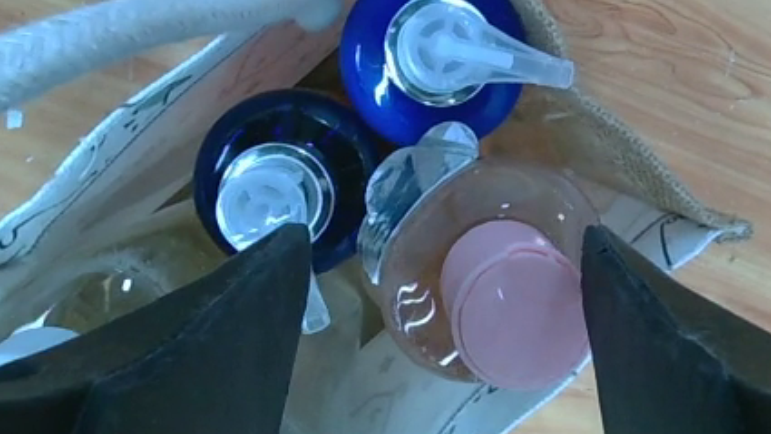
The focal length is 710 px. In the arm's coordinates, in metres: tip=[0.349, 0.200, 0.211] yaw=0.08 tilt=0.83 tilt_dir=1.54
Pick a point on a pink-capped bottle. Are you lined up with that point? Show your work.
Pink-capped bottle: pixel (468, 242)
Spot straight below the gripper: (438, 232)
Error right in the image: about 0.006 m
Error up in the image: about 0.000 m
Image right, in the arm's axes = (cos(yaw), sin(yaw)) = (cos(0.08), sin(0.08)) = (0.997, 0.080)
Image up, in the arm's axes = (-sin(yaw), cos(yaw)) = (-0.080, 0.997)
Move = error right * image right + error up * image up = 0.006 * (0.997, 0.080) + 0.000 * (-0.080, 0.997) = (0.006, 0.000) m
Target = tip + move = (0.349, 0.200) + (0.006, 0.000) = (0.355, 0.200) m
Distance to move = sqrt(0.006^2 + 0.000^2) = 0.006 m
Lined up (within 0.02 m)? 0.006 < 0.02, so yes
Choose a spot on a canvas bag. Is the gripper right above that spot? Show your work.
Canvas bag: pixel (129, 164)
Spot straight below the gripper: (438, 232)
Error right in the image: about -0.085 m
Error up in the image: about 0.014 m
Image right, in the arm's axes = (cos(yaw), sin(yaw)) = (cos(0.08), sin(0.08)) = (0.997, 0.080)
Image up, in the arm's axes = (-sin(yaw), cos(yaw)) = (-0.080, 0.997)
Move = error right * image right + error up * image up = -0.085 * (0.997, 0.080) + 0.014 * (-0.080, 0.997) = (-0.086, 0.007) m
Target = tip + move = (0.349, 0.200) + (-0.086, 0.007) = (0.263, 0.207) m
Distance to move = sqrt((-0.086)^2 + 0.007^2) = 0.086 m
Lined up (within 0.02 m)? 0.086 >= 0.02, so no
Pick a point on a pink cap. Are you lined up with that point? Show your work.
Pink cap: pixel (508, 287)
Spot straight below the gripper: (438, 232)
Error right in the image: about 0.013 m
Error up in the image: about -0.008 m
Image right, in the arm's axes = (cos(yaw), sin(yaw)) = (cos(0.08), sin(0.08)) = (0.997, 0.080)
Image up, in the arm's axes = (-sin(yaw), cos(yaw)) = (-0.080, 0.997)
Move = error right * image right + error up * image up = 0.013 * (0.997, 0.080) + (-0.008) * (-0.080, 0.997) = (0.014, -0.007) m
Target = tip + move = (0.349, 0.200) + (0.014, -0.007) = (0.363, 0.193) m
Distance to move = sqrt(0.014^2 + (-0.007)^2) = 0.016 m
Lined up (within 0.02 m)? 0.016 < 0.02, so yes
